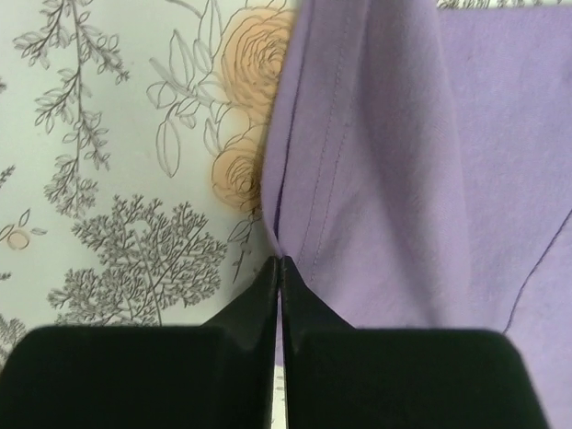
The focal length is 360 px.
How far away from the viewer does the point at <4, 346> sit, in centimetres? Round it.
15 cm
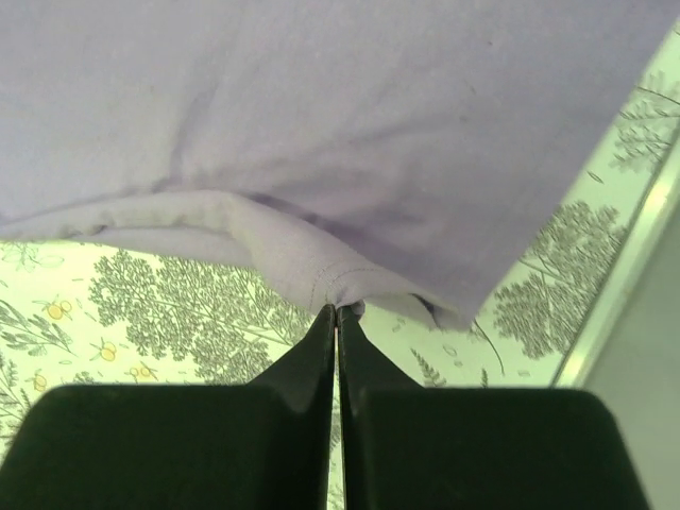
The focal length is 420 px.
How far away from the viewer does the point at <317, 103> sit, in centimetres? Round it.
22 cm
